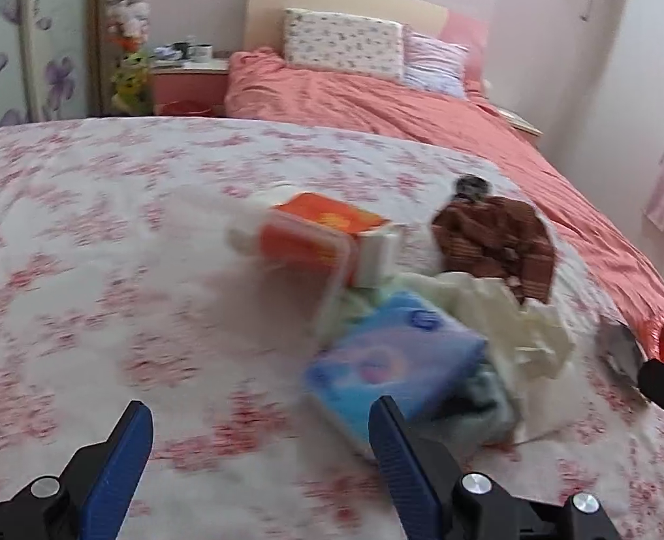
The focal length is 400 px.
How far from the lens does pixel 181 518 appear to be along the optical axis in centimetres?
12.7

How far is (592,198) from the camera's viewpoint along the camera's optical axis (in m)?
2.65

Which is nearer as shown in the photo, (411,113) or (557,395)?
(557,395)

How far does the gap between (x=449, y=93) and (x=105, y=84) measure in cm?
201.6

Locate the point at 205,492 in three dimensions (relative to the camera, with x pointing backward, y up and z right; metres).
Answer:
(-0.139, -0.089, -0.049)

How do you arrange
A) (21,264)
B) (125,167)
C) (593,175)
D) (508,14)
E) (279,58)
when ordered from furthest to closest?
(593,175)
(508,14)
(279,58)
(125,167)
(21,264)

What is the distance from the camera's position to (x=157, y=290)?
218mm

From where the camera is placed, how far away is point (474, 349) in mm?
171

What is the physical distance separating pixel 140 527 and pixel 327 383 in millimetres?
100

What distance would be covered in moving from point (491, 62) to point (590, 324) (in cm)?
273.7

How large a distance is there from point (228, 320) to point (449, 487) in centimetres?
16.3

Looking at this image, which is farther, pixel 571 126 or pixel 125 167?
pixel 571 126

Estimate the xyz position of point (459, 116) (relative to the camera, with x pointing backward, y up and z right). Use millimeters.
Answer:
(-1836, 759, 654)

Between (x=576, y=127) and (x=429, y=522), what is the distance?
358.4 centimetres

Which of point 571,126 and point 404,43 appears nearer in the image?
point 404,43

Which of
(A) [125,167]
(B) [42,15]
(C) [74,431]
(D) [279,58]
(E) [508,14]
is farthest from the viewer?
(E) [508,14]

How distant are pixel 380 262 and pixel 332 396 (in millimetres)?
74

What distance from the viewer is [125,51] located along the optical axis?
178.3cm

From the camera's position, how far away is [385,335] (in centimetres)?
18.4

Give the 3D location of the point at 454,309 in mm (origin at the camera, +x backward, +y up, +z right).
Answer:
(-220, -21, 70)

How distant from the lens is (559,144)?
9.491 feet

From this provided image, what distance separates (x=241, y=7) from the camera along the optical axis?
6.346 ft

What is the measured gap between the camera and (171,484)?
137 mm
